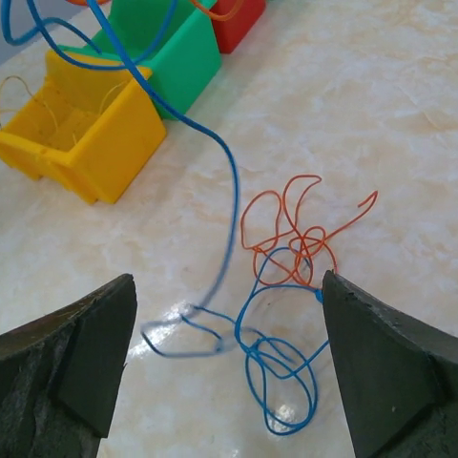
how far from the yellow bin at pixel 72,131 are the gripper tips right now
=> My estimate: 37.6 cm.
